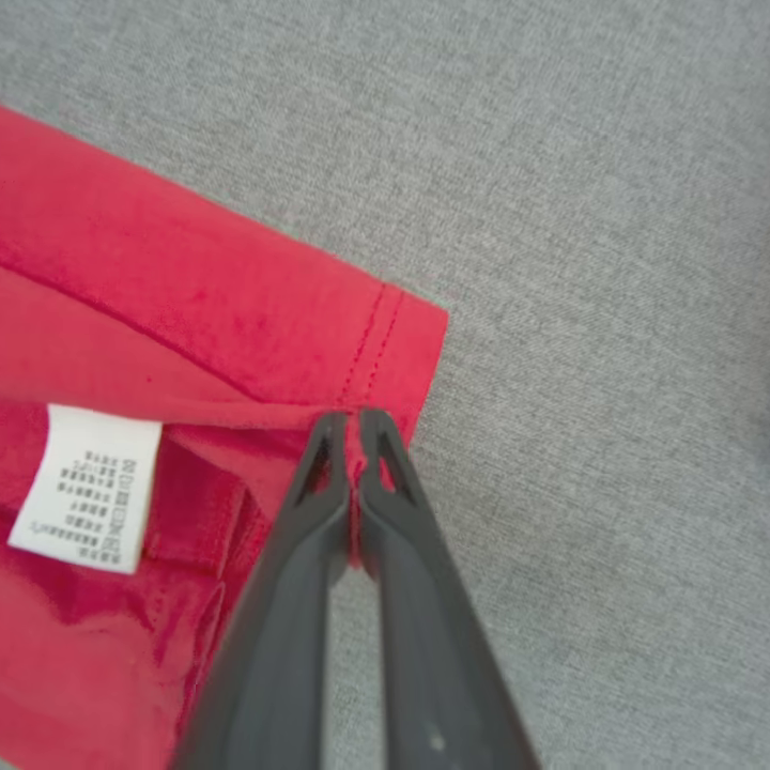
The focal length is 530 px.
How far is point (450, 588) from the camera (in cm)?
6.6
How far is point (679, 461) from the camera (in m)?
0.143
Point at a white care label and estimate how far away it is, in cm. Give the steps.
Pixel: (87, 487)
Edges: (71, 562), (102, 413)
Span in pixels = sqrt((102 - 71)^2 + (562 - 413)^2) = 152 px
True span: about 3.1 cm
Distance = focal length * true span / span in pixels = 530 * 3.1 / 152 = 10.8 cm
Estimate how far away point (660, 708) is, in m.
0.146
